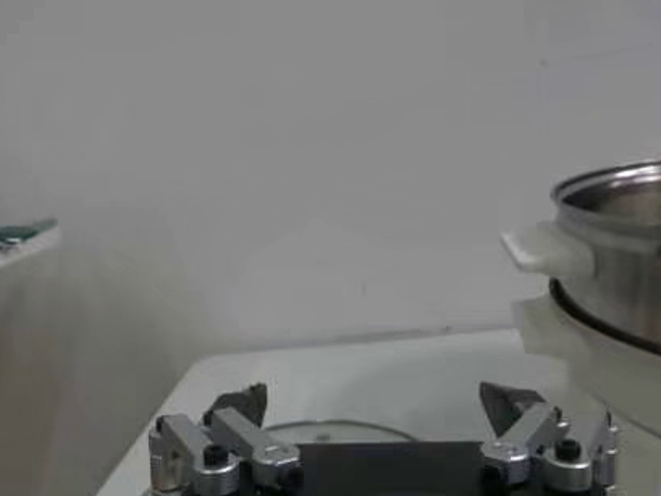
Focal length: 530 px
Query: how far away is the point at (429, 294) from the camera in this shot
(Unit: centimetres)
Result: 69.3
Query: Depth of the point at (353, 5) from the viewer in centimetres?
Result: 61.4
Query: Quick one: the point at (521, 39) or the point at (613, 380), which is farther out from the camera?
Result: point at (521, 39)
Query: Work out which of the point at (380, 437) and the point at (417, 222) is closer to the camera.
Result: point at (380, 437)
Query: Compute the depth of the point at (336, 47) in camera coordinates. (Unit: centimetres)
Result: 62.8
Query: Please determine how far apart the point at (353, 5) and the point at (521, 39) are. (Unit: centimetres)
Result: 19.6
